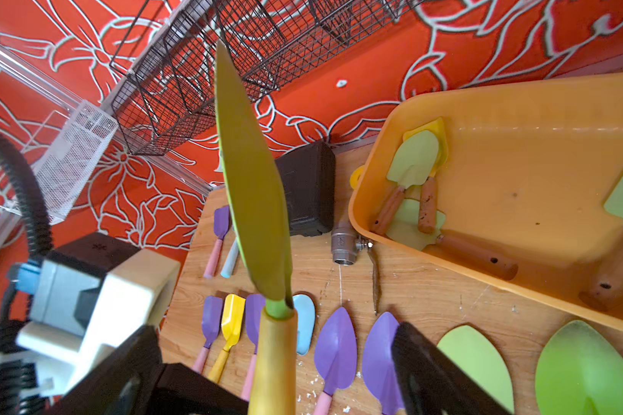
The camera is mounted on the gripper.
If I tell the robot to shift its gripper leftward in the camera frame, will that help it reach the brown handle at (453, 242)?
no

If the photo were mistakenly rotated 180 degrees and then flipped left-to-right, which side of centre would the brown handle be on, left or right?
right

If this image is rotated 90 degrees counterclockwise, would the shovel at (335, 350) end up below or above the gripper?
above

